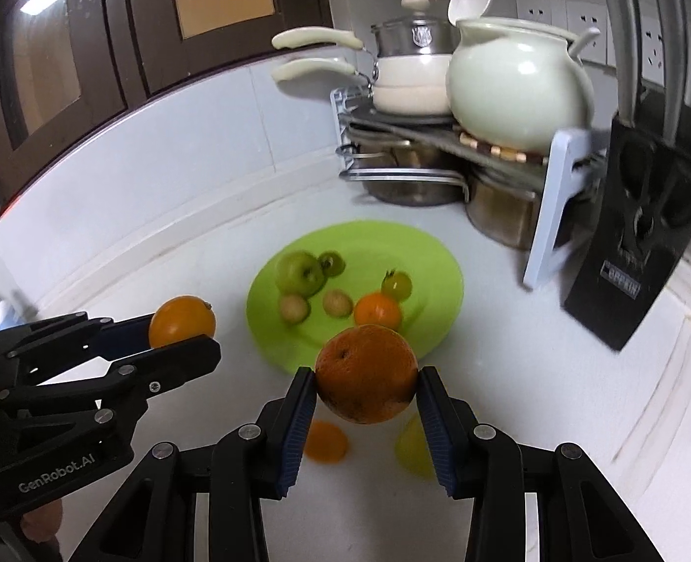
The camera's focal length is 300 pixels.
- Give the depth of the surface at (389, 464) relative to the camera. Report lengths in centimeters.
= 18.7
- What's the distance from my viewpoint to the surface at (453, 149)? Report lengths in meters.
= 0.277
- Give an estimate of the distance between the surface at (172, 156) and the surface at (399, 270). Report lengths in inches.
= 15.7
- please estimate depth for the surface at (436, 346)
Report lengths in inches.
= 10.0
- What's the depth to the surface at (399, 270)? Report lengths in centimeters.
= 32.9
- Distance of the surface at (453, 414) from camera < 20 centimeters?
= yes
